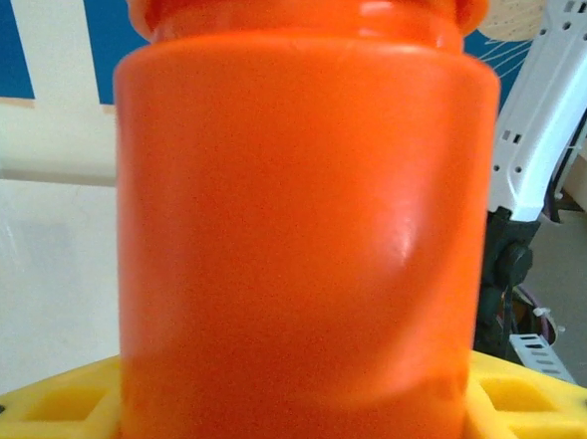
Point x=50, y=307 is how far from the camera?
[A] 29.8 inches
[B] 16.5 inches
B
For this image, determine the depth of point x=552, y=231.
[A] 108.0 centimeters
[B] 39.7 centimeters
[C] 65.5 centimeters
C
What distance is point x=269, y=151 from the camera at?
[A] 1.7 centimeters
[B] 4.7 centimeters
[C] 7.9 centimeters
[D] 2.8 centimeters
B
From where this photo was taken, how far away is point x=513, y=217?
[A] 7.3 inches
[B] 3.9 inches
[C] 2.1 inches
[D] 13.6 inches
D
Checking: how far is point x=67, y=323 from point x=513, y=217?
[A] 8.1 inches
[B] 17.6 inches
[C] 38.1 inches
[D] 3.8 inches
B
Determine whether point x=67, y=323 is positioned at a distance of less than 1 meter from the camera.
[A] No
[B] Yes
B
